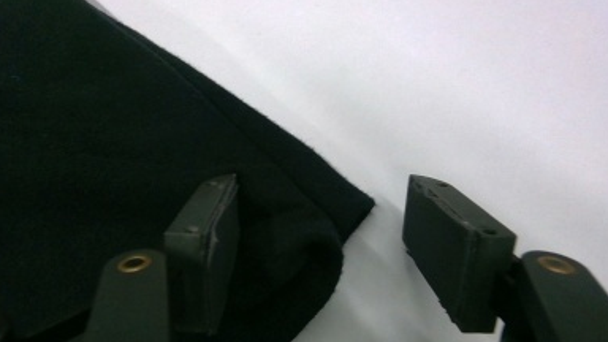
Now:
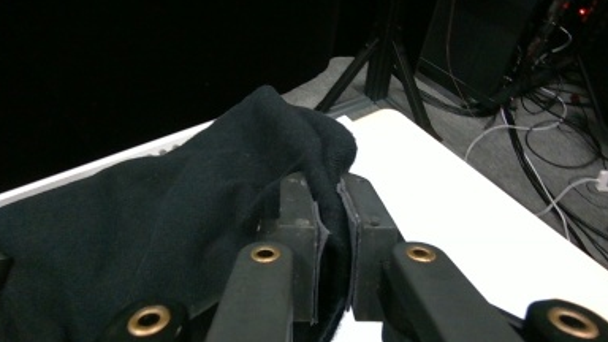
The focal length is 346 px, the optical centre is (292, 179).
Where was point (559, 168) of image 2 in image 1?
out of view
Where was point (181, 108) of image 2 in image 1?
out of view
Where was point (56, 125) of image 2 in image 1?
out of view
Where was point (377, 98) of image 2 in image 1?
out of view
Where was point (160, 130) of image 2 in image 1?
out of view
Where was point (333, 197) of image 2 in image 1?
on the gripper
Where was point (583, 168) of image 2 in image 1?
out of view
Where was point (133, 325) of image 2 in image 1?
on the gripper
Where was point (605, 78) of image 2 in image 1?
out of view
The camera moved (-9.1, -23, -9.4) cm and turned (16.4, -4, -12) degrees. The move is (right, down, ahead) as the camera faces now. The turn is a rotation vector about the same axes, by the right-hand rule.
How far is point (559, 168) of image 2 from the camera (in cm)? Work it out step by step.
In image 1: out of view, so can't triangulate
Depth: about 129.6 cm
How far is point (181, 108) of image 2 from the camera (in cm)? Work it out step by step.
In image 1: out of view, so can't triangulate
Depth: about 121.0 cm
